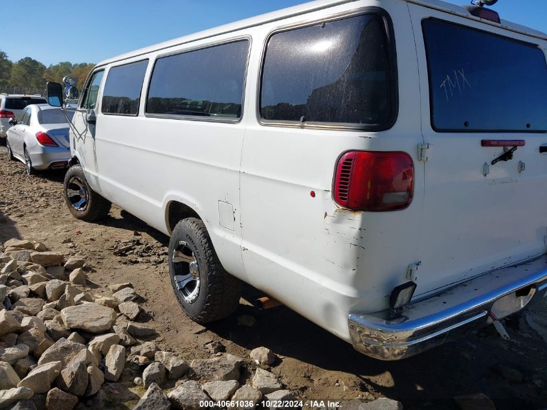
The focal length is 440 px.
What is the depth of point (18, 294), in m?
3.627
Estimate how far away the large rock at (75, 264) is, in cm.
461.3
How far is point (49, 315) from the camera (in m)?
3.410
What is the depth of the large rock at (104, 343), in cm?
305.9
